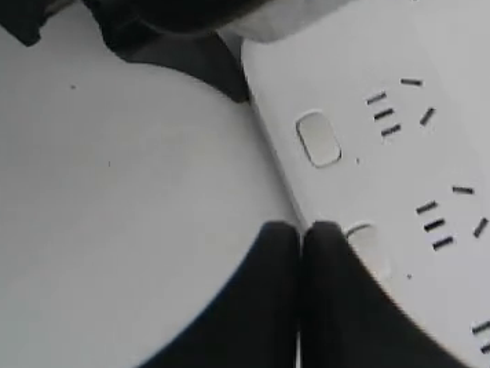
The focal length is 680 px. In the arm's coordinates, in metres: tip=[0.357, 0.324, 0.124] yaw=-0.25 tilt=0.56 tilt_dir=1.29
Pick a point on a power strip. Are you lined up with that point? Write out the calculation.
Power strip: at (377, 159)
Going straight down, the gripper lands at: (281, 281)
Gap right in the image: about 0.032 m
Gap up in the image: about 0.042 m
Image right, in the arm's axes = (cos(yaw), sin(yaw)) = (cos(-0.25), sin(-0.25)) = (0.969, -0.247)
Image up, in the arm's axes = (-sin(yaw), cos(yaw)) = (0.247, 0.969)
Move = gap right * image right + gap up * image up = 0.032 * (0.969, -0.247) + 0.042 * (0.247, 0.969) = (0.041, 0.033) m
Target = tip + move = (0.357, 0.324) + (0.041, 0.033) = (0.398, 0.357) m
Distance to move = sqrt(0.041^2 + 0.033^2) = 0.053 m
Lined up (within 0.02 m)? 0.053 >= 0.02, so no
